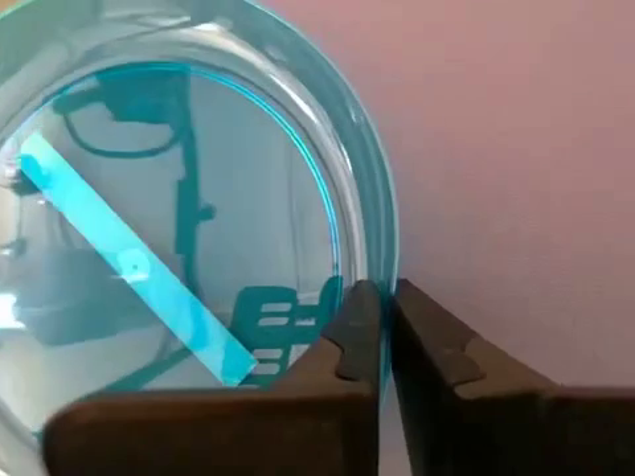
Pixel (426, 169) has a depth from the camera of 11.2 centimetres.
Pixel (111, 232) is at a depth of 12.9 centimetres.
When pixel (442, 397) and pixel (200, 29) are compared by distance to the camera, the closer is pixel (442, 397).
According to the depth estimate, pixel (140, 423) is 3.5 centimetres from the camera.
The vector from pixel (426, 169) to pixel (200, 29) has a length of 7.6 centimetres.
